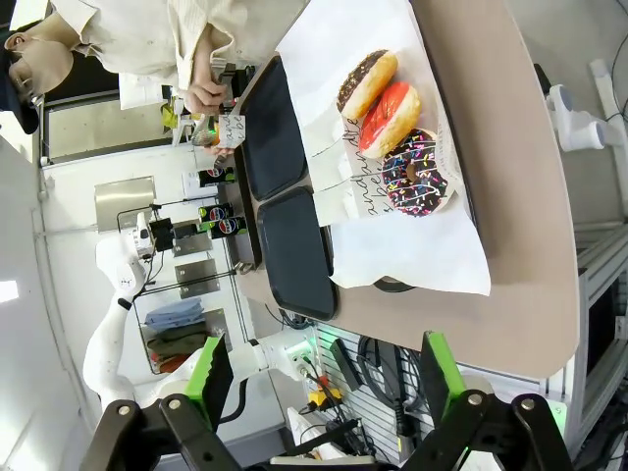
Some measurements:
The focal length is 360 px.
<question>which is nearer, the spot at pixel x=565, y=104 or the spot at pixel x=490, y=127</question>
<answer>the spot at pixel x=490, y=127</answer>
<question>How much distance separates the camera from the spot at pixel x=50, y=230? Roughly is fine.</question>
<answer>120 in</answer>
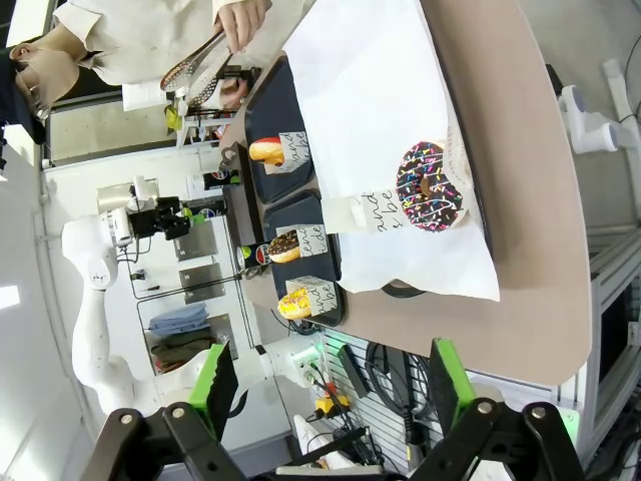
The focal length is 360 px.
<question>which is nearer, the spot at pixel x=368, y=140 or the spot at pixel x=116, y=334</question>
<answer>the spot at pixel x=368, y=140</answer>
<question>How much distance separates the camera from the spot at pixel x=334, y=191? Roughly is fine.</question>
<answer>21 in</answer>
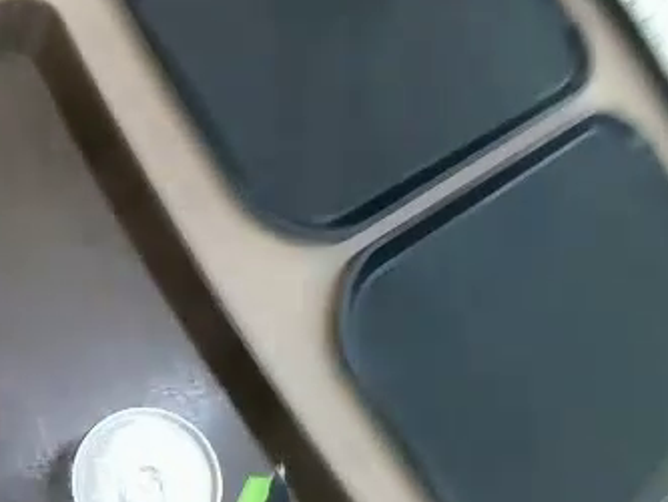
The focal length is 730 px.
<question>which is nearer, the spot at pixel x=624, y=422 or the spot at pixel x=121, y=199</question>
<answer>the spot at pixel x=121, y=199</answer>
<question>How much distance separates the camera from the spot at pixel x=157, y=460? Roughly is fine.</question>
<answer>9 in</answer>
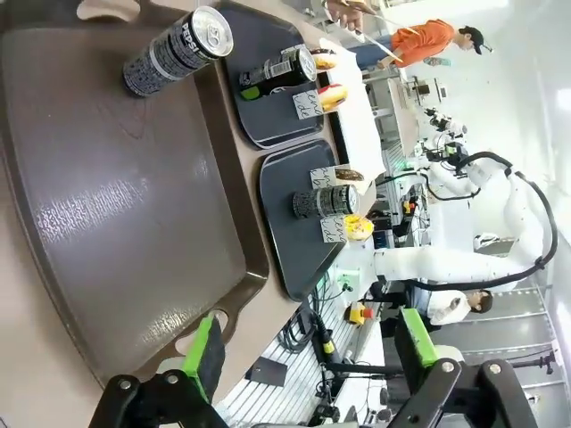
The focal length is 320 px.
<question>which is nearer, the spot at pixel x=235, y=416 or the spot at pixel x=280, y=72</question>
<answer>the spot at pixel x=280, y=72</answer>
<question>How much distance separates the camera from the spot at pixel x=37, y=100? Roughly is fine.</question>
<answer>8 in</answer>
